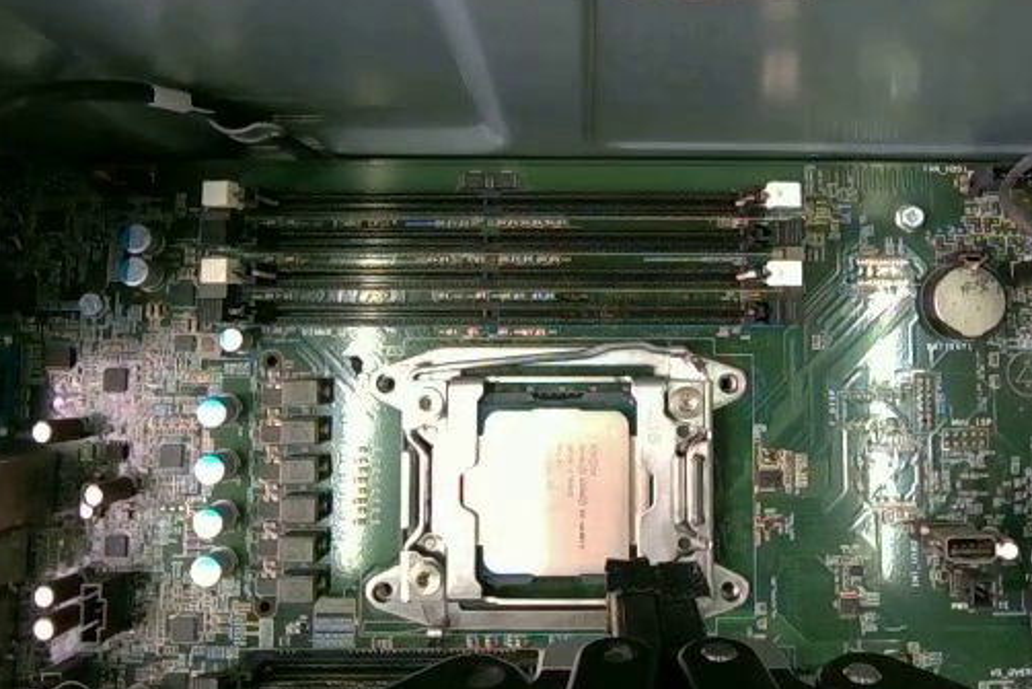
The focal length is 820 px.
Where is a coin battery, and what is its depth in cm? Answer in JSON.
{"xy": [963, 295], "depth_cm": 22.3}
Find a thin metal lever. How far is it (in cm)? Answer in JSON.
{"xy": [420, 500], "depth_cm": 21.6}
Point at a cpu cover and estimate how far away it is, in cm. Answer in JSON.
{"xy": [556, 387], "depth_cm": 22.2}
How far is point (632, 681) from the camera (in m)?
0.102
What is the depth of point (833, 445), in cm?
22.4
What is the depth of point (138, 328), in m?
0.224
